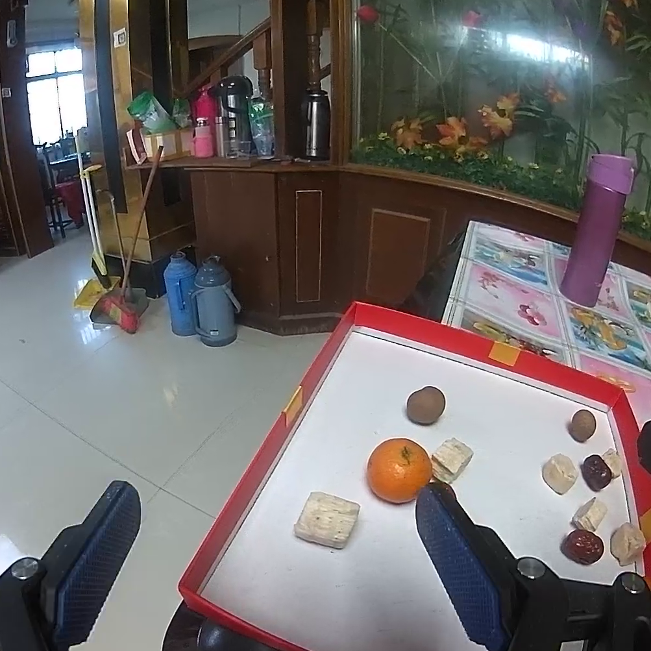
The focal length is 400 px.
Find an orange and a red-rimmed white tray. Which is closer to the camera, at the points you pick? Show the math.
Orange: at (399, 468), depth ≈ 19.2 cm
Red-rimmed white tray: at (367, 609), depth ≈ 16.1 cm
Depths: 16.1 < 19.2
Answer: red-rimmed white tray
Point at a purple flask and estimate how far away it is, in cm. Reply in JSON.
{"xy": [587, 281], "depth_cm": 41.8}
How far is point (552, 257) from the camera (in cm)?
54.0
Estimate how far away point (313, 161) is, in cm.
141.3
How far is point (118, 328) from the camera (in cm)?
186.7
